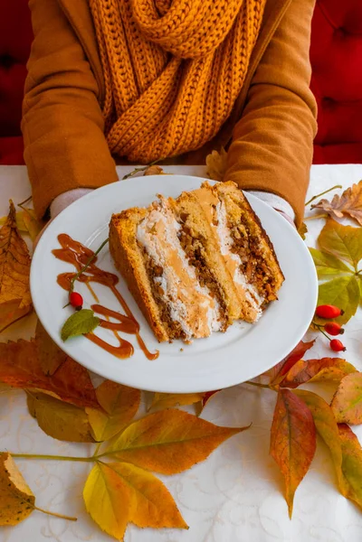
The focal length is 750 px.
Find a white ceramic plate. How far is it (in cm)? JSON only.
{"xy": [172, 359], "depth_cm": 57.8}
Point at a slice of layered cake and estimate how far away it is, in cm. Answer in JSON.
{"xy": [196, 262], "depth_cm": 65.5}
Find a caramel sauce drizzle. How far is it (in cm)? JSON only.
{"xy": [109, 281], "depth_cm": 63.0}
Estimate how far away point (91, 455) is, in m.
0.569
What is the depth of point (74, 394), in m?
0.586
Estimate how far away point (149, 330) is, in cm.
60.0
